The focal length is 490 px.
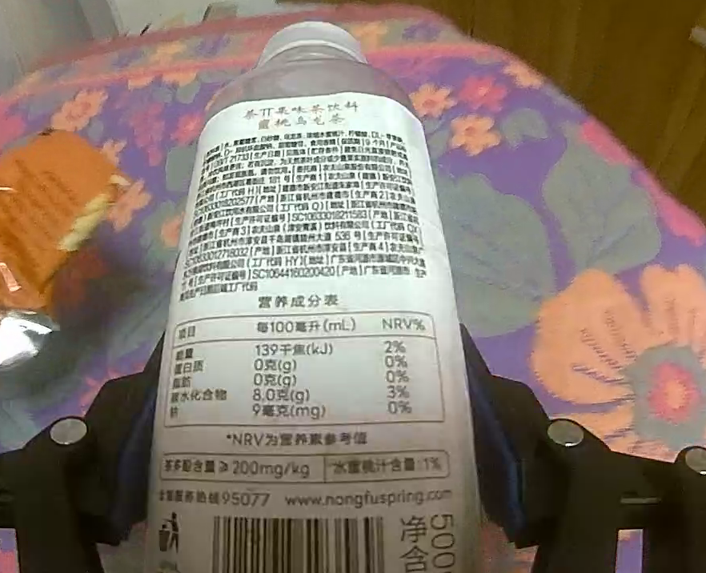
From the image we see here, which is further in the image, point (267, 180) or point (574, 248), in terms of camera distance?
point (574, 248)

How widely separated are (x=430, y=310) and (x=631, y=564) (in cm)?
12.0

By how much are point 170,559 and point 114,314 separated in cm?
15.3

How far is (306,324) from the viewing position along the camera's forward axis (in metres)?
0.08

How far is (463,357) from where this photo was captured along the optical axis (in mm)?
91

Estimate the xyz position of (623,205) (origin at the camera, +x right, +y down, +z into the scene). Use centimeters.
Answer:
(12.2, -3.3, 19.7)

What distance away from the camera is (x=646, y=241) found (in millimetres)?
185

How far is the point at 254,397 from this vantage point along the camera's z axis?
0.08 meters

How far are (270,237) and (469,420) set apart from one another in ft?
0.16

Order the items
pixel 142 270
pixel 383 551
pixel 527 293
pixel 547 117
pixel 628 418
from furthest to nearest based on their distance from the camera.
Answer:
1. pixel 547 117
2. pixel 142 270
3. pixel 527 293
4. pixel 628 418
5. pixel 383 551

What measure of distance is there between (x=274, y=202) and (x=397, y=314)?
33 mm

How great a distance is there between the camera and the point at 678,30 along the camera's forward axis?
0.28m

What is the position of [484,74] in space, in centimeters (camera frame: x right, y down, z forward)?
(7.8, -12.0, 26.0)

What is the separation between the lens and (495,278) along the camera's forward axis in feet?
0.61

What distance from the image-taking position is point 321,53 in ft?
0.44

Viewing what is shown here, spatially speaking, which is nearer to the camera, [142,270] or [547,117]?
[142,270]

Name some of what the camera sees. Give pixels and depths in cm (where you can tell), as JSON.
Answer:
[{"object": "clear plastic bottle", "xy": [314, 336]}, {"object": "wrapper", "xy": [10, 232], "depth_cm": 11.8}]

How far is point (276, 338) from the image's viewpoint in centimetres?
8.2
